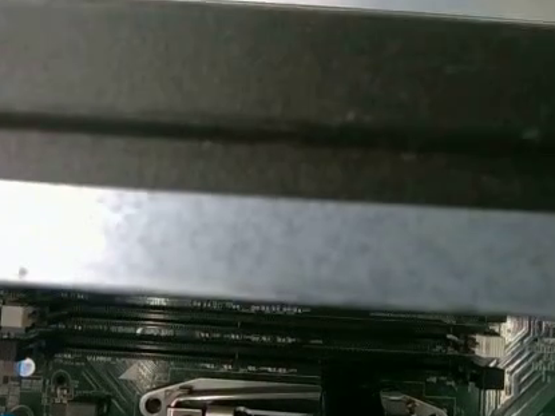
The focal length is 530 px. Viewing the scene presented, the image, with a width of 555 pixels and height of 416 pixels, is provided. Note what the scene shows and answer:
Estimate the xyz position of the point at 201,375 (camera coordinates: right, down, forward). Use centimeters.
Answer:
(-2.5, 5.6, 18.1)

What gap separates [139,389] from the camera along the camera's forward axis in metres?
0.182

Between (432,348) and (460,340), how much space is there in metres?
0.010

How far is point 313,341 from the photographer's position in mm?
179

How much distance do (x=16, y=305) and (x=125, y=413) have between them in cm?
5.0

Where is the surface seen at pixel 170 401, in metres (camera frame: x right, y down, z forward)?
(-0.035, 0.064, 0.180)

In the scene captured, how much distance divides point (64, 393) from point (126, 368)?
0.022 metres

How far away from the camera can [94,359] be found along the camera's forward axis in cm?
18.4

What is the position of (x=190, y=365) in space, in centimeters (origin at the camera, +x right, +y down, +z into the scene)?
(-2.9, 5.3, 18.1)

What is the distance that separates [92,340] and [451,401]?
122 millimetres

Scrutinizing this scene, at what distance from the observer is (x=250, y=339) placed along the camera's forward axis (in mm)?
180

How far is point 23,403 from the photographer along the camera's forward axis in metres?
0.184

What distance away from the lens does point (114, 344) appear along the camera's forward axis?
7.21 inches

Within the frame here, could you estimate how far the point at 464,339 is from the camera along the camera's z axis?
168mm

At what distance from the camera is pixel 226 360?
7.11 inches

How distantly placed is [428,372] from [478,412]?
0.077 feet

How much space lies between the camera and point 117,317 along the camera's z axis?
18.3 cm
